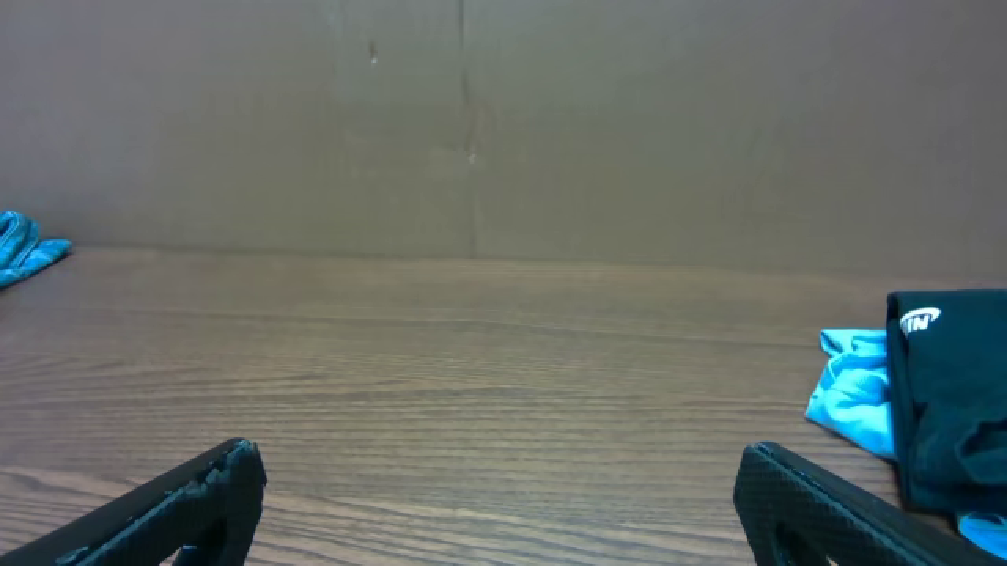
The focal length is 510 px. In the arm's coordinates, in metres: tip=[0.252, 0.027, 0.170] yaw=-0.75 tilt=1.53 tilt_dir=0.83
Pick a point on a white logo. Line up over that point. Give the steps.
White logo: at (918, 319)
Spot straight below the gripper: below the image
Gap right in the image ≈ 0.287 m
Gap up in the image ≈ 0.236 m
Image right, in the arm's axes = (cos(yaw), sin(yaw)) = (cos(-0.75), sin(-0.75)) = (0.732, -0.682)
Image up, in the arm's axes = (-sin(yaw), cos(yaw)) = (0.682, 0.732)
Move = gap right * image right + gap up * image up = 0.287 * (0.732, -0.682) + 0.236 * (0.682, 0.732) = (0.371, -0.023) m
Target = tip + move = (0.252, 0.027) + (0.371, -0.023) = (0.623, 0.004) m
Length of the move = sqrt(0.371^2 + (-0.023)^2) = 0.372 m
Lined up already (within 0.02 m)? 0.372 >= 0.02, so no
